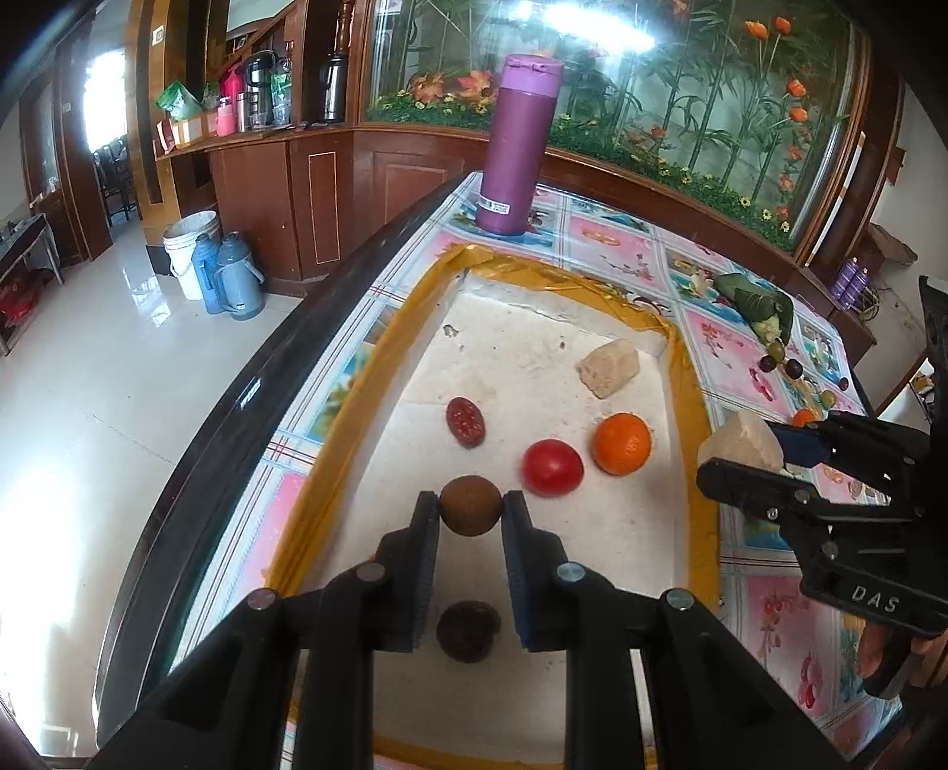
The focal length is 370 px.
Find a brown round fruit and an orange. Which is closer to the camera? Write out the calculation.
Brown round fruit: at (468, 498), depth: about 11.2 cm
Orange: at (623, 437), depth: about 18.6 cm
Compare the depths: 11.2 < 18.6
Closer to the camera: brown round fruit
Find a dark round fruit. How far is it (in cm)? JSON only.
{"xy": [468, 626], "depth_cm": 12.7}
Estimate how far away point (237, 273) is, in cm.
114.0
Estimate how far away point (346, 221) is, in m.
1.25
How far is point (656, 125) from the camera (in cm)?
83.0
